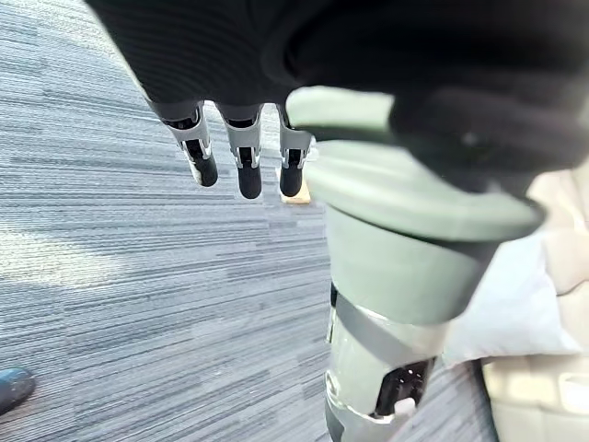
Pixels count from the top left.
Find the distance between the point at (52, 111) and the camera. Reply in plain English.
The z-distance from the camera to the point at (52, 111) is 0.521 m.
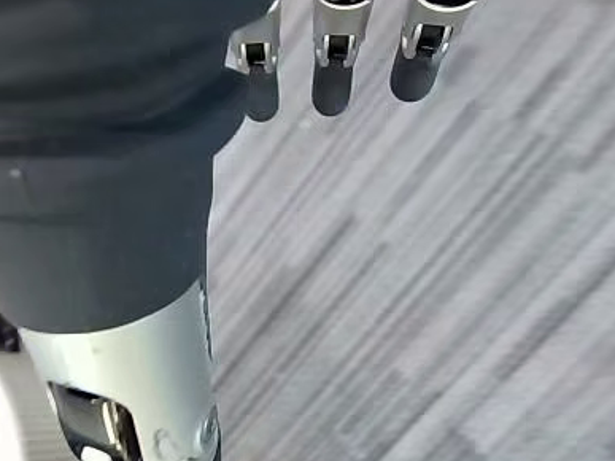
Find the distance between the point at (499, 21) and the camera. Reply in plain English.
The z-distance from the camera to the point at (499, 21) is 0.667 m.
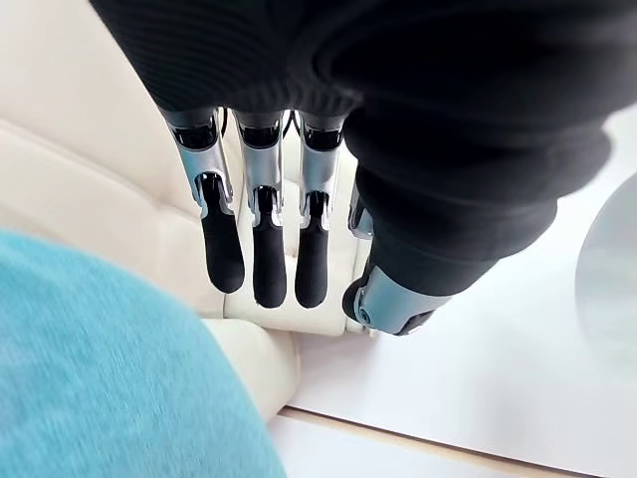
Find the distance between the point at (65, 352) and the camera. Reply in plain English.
The z-distance from the camera to the point at (65, 352) is 0.094 m.
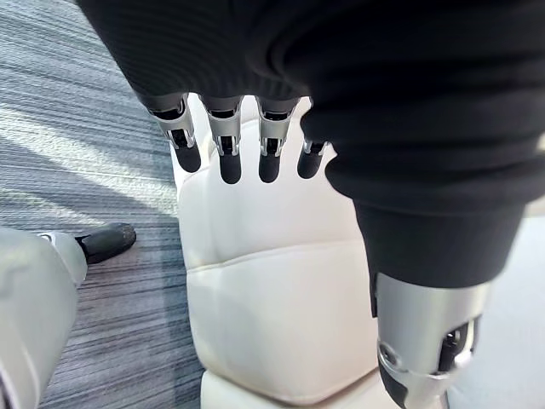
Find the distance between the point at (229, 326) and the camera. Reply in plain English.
The z-distance from the camera to the point at (229, 326) is 0.400 m.
